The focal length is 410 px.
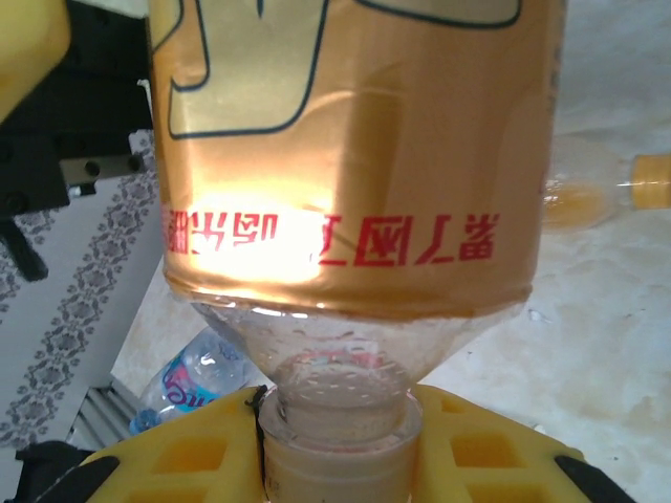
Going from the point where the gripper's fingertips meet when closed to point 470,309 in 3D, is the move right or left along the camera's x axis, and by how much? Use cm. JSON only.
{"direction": "right", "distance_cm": 2.0}

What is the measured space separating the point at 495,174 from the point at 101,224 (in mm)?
814

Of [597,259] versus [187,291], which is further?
[597,259]

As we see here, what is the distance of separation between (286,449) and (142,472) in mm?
22

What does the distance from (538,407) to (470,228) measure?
240mm

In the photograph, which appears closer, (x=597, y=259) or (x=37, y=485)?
(x=597, y=259)

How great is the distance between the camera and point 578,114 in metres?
0.311

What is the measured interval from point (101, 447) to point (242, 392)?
2.230 feet

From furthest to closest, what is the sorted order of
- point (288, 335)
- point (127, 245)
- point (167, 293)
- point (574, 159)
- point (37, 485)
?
point (127, 245) > point (167, 293) > point (37, 485) > point (574, 159) > point (288, 335)

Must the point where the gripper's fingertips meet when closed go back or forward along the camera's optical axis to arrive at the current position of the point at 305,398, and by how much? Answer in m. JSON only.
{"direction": "back", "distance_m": 0.024}

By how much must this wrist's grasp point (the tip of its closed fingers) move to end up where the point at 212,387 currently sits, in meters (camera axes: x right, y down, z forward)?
(-0.124, 0.096, 0.317)

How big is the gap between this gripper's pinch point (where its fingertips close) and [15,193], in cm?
11.5

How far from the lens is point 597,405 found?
0.233 metres

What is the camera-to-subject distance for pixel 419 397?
85mm

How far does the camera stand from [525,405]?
0.258 meters

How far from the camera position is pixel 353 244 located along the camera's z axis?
56 mm

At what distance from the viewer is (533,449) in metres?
0.065

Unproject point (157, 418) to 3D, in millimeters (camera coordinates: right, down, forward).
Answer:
(-211, 193, 485)

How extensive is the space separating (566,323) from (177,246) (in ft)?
0.865

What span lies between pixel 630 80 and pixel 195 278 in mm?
353

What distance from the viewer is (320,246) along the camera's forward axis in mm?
57

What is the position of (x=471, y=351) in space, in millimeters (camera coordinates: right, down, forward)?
(97, 69, 295)

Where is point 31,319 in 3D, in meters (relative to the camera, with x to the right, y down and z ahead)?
(-0.503, 0.105, 0.676)

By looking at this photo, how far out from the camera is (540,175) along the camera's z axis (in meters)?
0.068

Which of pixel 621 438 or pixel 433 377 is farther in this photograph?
pixel 433 377

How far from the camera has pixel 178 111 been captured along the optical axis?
0.060m

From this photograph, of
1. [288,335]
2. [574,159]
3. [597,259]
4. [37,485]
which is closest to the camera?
[288,335]
